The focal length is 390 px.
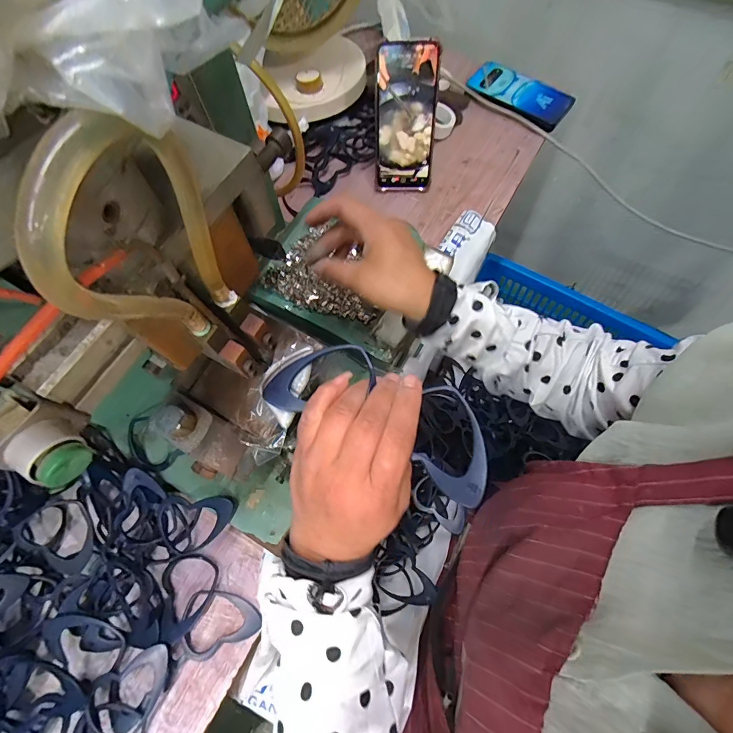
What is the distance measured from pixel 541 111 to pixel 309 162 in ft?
1.218

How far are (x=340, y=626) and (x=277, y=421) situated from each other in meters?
0.131

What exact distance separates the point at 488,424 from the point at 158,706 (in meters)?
0.541

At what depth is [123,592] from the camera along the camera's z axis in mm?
370

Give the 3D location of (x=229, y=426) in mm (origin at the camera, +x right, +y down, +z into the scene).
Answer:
(-93, 41, 262)

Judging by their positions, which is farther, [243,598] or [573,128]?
[573,128]

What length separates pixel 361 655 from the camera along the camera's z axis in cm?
23.6

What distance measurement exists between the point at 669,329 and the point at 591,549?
125.3 cm

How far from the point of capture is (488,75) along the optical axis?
0.634 meters

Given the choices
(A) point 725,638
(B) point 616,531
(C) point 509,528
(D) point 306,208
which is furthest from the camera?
(D) point 306,208

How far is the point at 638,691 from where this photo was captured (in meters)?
0.180

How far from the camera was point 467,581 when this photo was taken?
0.343 metres

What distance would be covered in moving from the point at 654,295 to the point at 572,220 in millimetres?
380

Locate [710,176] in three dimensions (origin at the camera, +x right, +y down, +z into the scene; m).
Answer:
(0.680, -0.375, 0.766)

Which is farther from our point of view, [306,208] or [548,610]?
[306,208]

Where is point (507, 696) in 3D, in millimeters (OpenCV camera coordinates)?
(75, 175, 206)

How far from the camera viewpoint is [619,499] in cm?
23.9

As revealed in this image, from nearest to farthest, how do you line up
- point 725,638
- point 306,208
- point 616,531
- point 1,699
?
point 725,638 < point 616,531 < point 1,699 < point 306,208

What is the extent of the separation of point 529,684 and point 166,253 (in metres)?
0.270

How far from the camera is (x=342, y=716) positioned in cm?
22.8

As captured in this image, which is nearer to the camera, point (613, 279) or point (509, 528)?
point (509, 528)

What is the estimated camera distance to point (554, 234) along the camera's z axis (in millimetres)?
1079

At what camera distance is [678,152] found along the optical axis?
767mm
